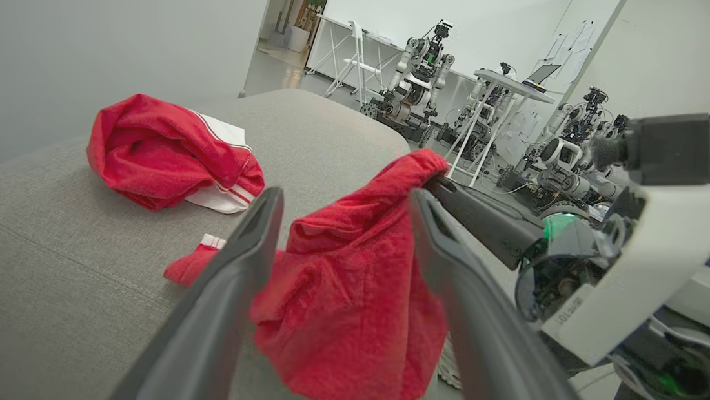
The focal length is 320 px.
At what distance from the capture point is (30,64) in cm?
47.5

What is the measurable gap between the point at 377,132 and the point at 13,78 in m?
0.797

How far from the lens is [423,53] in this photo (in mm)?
2435

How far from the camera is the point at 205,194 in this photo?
0.347 meters

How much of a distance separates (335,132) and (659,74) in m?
3.482

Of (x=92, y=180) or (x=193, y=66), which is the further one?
(x=193, y=66)

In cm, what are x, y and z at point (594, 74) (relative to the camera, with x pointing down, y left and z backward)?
(-112.0, -214.0, -280.9)

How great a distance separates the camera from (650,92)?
2.792 m

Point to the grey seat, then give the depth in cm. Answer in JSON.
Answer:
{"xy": [51, 249], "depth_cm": 25.8}

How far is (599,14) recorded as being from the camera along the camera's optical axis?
2.610 meters

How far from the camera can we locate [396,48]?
3562mm

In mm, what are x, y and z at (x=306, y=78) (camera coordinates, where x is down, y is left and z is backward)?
(-1464, 582, -3692)

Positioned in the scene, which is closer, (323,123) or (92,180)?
(92,180)

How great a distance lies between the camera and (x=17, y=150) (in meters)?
0.523

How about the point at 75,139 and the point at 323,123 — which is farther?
the point at 323,123

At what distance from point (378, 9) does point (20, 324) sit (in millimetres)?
4140

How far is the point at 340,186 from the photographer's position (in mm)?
518

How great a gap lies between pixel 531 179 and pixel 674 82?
1667mm
